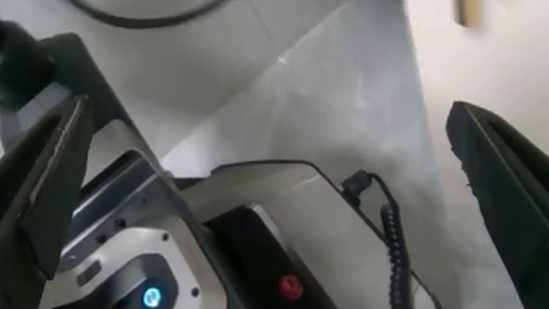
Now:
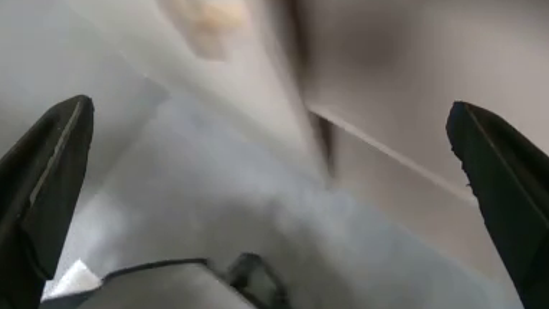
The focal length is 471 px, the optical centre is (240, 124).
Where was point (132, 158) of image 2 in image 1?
[288, 59]
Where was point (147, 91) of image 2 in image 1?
out of view
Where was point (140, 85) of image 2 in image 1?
out of view
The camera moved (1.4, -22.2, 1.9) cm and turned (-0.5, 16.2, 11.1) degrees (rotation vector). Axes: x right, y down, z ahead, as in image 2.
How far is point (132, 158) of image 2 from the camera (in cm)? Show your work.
Same point in image 1: (288, 59)
Lens distortion: small
Corrected for the turn = (288, 59) rotated by (0.5, -16.2, -11.1) degrees = (140, 59)
Parallax in y = 59 - 158 = -99 px
Pixels from centre = 59 - 124 = -65 px
Depth = (focal length × move down - pixels from centre × move ahead) / parallax = (471 × (-22.2) - (-65) × 1.9) / (-99) = (-10456.2 - (-123.5)) / (-99) = -10332.7 / (-99) = 104.4 cm
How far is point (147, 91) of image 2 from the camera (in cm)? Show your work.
Same point in image 1: out of view, so can't triangulate
Depth ≈ 98.0 cm
